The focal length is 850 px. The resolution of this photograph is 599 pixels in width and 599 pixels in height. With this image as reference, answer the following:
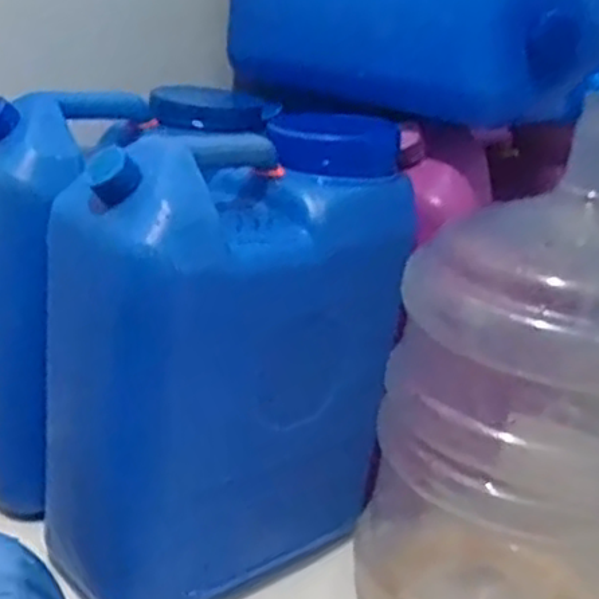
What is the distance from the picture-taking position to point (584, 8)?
0.735 metres

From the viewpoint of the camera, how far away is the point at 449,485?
676 millimetres

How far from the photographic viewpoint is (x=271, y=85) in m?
0.966

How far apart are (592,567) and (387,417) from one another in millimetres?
246

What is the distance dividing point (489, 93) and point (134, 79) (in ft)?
1.333

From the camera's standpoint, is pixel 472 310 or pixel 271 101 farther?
pixel 271 101

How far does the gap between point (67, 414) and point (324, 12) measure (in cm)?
48.5

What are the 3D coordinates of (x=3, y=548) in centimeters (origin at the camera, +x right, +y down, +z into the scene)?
(-16.0, 13.5, 44.3)

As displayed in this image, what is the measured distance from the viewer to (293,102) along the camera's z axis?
96.3 cm

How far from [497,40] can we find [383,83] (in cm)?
15.5

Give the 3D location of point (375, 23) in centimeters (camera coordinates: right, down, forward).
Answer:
(7.2, -26.8, 85.4)

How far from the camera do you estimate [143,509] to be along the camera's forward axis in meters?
0.677

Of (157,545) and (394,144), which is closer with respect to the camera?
(157,545)

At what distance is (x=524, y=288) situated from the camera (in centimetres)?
61.4

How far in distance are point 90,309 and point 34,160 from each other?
0.170 m

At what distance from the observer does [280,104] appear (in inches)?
38.06

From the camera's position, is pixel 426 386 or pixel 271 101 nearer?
pixel 426 386

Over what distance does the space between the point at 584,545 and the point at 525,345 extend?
26.0 cm

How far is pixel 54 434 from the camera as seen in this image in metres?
0.731

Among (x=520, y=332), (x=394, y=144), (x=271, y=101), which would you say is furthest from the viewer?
(x=271, y=101)

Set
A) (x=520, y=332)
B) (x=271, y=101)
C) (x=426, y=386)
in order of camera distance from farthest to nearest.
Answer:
(x=271, y=101)
(x=426, y=386)
(x=520, y=332)

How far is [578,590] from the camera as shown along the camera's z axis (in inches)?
31.35

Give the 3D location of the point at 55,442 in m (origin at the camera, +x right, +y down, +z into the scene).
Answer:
(-0.215, 0.126, 0.730)
